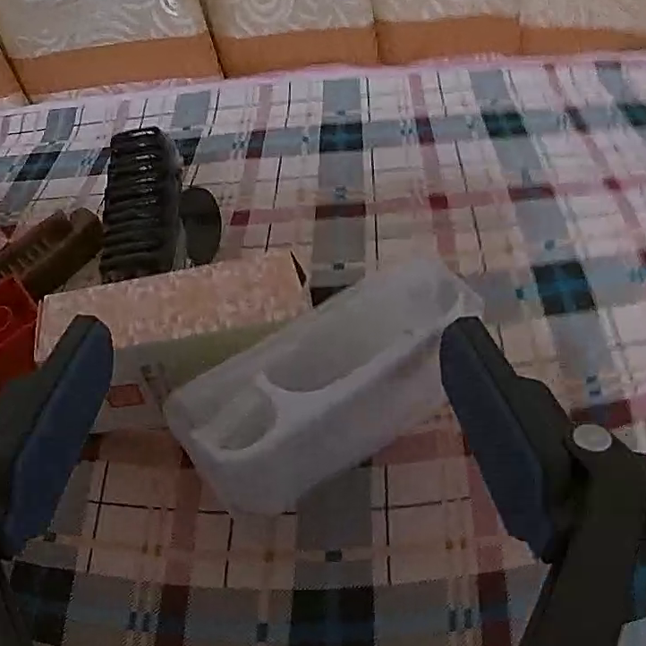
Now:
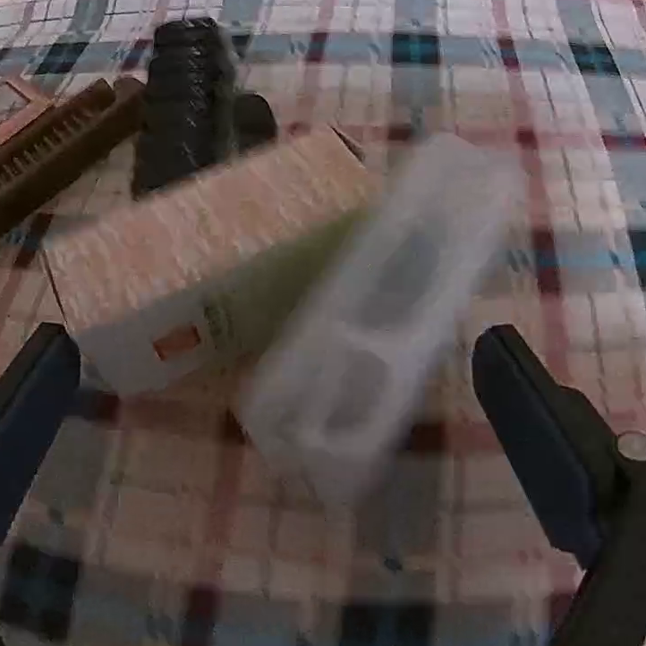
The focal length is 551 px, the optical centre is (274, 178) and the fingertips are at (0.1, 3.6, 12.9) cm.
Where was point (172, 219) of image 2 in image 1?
[134, 299]
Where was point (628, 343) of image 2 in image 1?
[535, 361]
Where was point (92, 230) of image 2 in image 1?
[76, 292]
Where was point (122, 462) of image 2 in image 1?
[103, 487]
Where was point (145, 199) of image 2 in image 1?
[112, 281]
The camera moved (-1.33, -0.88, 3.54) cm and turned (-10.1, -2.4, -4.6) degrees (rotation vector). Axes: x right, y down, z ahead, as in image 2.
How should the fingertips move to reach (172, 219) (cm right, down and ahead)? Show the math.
Same point in image 1: (134, 299)
Lens distortion: too large to triangulate
Depth ≈ 12.2 cm
Right of the camera = (x - centre x) · depth / focal length = (172 - 274) · 12.2 / 551 = -2.3 cm
Down from the camera = (y - centre y) · depth / focal length = (219 - 178) · 12.2 / 551 = 0.9 cm
From the fingertips = (right, down, depth) - fingertips = (-2.3, 0.9, 12.2) - (0.1, 3.6, 12.9) = (-2.4, -2.7, -0.7) cm
Between the fingers? no
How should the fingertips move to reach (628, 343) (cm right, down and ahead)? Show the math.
Same point in image 1: (535, 361)
Lens distortion: too large to triangulate
Depth ≈ 12.8 cm
Right of the camera ≈ 10.1 cm
Down from the camera ≈ 4.7 cm
From the fingertips = (right, down, depth) - fingertips = (10.1, 4.7, 12.8) - (0.1, 3.6, 12.9) = (10.0, 1.1, -0.1) cm
Between the fingers? no
